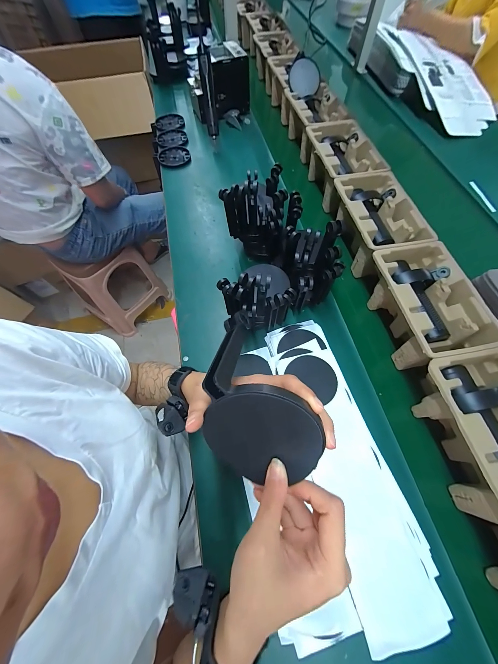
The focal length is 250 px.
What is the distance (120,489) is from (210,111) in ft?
3.10

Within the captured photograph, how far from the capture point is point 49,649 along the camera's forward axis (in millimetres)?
154

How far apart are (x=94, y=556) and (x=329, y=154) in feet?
2.69

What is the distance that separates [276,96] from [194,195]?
54.9cm

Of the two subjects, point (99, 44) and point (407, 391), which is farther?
point (99, 44)

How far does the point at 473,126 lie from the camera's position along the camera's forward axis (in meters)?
0.88

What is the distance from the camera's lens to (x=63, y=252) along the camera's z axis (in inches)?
35.12

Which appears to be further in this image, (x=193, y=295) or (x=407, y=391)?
(x=193, y=295)

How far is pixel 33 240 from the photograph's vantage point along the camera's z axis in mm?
773

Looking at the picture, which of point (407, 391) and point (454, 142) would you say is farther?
point (454, 142)

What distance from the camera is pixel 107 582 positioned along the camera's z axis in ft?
0.64

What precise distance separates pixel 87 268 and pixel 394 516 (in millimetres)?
1166

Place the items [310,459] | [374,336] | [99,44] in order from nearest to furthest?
[310,459]
[374,336]
[99,44]

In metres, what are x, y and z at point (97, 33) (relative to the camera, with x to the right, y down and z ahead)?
(-0.729, -1.434, 1.184)

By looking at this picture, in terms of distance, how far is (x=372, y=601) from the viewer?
330 millimetres

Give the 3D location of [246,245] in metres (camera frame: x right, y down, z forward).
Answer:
(-0.005, -0.200, 0.567)

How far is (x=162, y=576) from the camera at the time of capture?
0.24 meters

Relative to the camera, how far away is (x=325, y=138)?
66.6 cm

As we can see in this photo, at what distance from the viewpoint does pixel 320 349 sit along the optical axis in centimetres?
47.8

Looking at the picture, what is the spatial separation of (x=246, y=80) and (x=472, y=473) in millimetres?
1178

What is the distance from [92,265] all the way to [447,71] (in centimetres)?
154.1

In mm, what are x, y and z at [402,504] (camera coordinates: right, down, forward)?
(231, 258, 369)

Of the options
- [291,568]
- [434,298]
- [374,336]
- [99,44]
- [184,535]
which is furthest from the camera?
[99,44]
